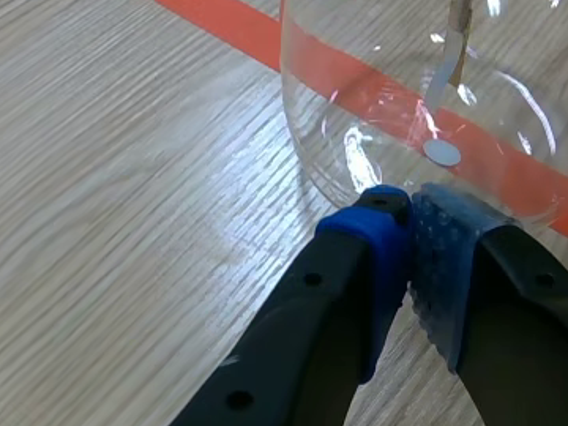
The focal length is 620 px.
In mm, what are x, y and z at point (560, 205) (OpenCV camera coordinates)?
(83, -2, 177)

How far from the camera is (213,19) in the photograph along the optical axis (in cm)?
23.3

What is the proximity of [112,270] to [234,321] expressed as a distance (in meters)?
0.04

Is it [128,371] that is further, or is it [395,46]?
[395,46]

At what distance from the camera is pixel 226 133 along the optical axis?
0.20 metres

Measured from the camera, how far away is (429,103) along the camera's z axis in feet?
0.74

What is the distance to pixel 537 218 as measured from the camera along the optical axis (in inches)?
6.91

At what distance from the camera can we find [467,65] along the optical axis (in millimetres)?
233

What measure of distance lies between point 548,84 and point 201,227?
128 millimetres

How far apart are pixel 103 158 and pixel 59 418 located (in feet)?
0.26

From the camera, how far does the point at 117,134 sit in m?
0.21

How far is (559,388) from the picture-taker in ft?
0.30

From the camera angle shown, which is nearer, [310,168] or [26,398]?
[26,398]

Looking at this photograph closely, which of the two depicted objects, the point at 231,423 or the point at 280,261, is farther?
the point at 280,261

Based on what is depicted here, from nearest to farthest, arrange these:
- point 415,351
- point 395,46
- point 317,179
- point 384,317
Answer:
point 384,317, point 415,351, point 317,179, point 395,46

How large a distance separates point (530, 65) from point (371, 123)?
0.06 metres

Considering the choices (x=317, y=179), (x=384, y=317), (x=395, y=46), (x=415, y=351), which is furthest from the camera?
(x=395, y=46)

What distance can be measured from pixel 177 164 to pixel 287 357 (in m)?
0.12

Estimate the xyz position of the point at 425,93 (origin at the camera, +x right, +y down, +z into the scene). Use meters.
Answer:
(0.053, -0.045, 0.229)

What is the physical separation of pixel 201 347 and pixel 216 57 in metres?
0.11

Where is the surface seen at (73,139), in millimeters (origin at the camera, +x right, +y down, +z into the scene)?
(-67, -24, 209)

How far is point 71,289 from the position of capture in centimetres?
18.1

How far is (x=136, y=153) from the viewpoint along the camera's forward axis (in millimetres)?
204
